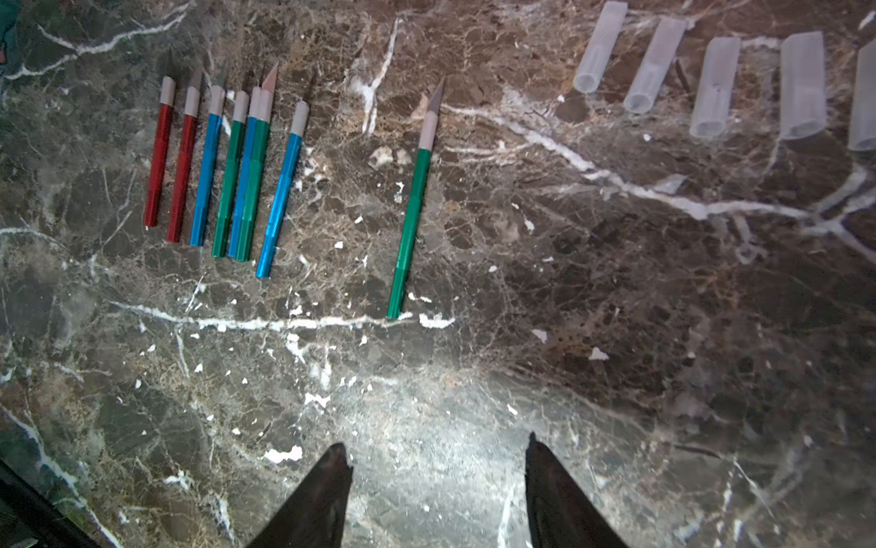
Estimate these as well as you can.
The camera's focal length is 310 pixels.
Query: Which edge of the photo, right or left, is the protective caps nearer to?
Result: Right.
Query: To group a napkin with the protective caps, which side of the photo, right or left, should it be placed on?
Result: Right.
